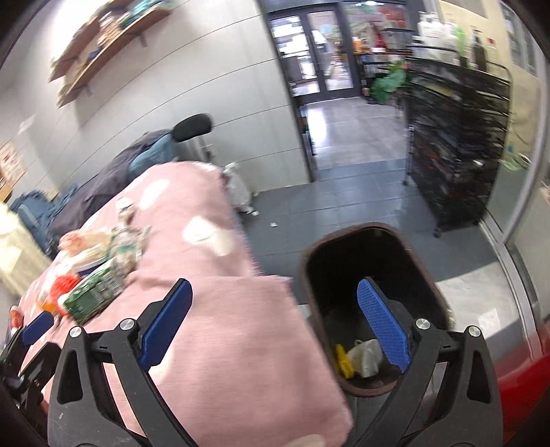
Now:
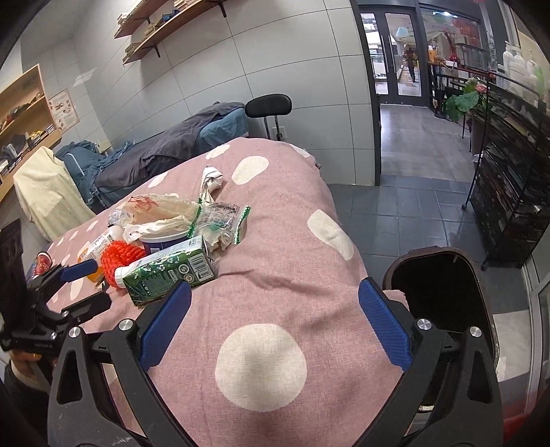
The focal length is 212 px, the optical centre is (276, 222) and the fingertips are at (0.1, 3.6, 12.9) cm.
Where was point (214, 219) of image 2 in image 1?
[122, 242]
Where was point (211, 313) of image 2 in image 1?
[117, 317]
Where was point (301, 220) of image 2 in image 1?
[180, 228]
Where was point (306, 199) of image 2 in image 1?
[188, 210]
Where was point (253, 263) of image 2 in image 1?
[142, 271]
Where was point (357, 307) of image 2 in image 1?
[206, 295]
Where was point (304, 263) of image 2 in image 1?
[174, 264]
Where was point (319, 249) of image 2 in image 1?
[188, 250]
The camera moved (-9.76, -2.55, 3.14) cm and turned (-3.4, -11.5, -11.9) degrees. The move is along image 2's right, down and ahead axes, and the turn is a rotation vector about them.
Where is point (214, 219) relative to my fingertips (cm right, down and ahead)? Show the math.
Match in image 1: (122, 242)
Lens distortion: too large to triangulate
Depth ≈ 28.0 cm
Right of the camera ≈ -8.4 cm
Down from the camera ≈ -0.4 cm
Offset = (right, down, depth) − fingertips = (-8.4, -0.4, 28.0) − (0.1, 3.6, 12.9) = (-8.5, -4.0, 15.1) cm
Is that point where the fingertips would close? no
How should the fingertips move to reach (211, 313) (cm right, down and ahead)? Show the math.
Match in image 1: (117, 317)
Lens distortion: too large to triangulate
Depth ≈ 17.7 cm
Right of the camera ≈ -6.0 cm
Down from the camera ≈ 8.4 cm
Offset = (right, down, depth) − fingertips = (-6.0, 8.4, 17.7) − (0.1, 3.6, 12.9) = (-6.1, 4.8, 4.8) cm
Is that point where the fingertips would close? no
